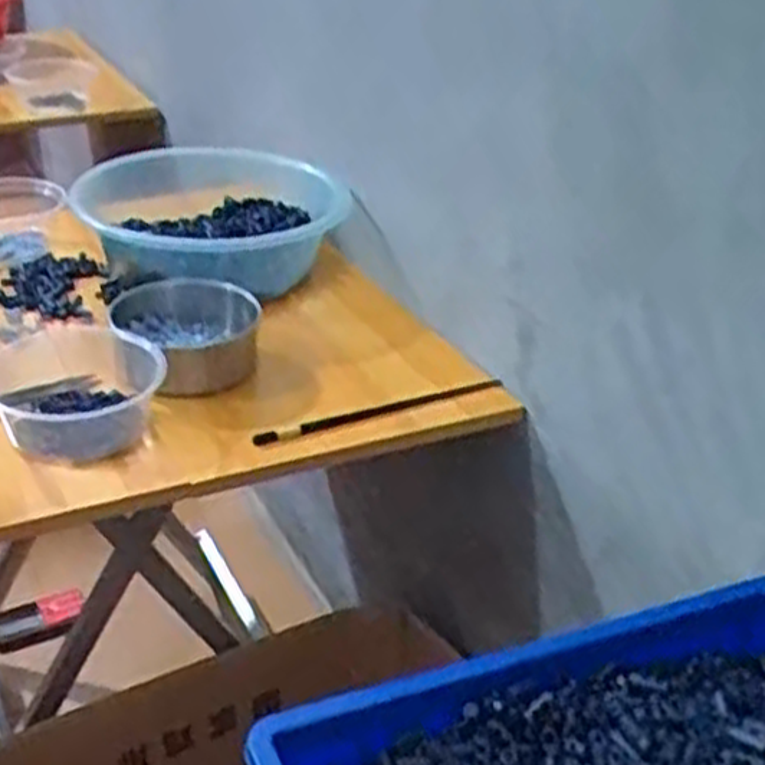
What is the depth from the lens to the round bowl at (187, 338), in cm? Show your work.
Edges: (108, 317), (261, 317)
True span across the line of sight ≈ 14.0 cm
Span in the image = 261 − 108 = 153 px
Focal length ≈ 1060 px
Depth = focal length × true span / span in the image = 1060 × 14.0 / 153 = 97.0 cm
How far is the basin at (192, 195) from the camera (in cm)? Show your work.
Edges: (70, 188), (337, 226)
True span across the line of sight ≈ 28.9 cm
Span in the image = √((337 − 70)² + (226 − 188)²) = 270 px
Depth = focal length × true span / span in the image = 1060 × 28.9 / 270 = 113.5 cm
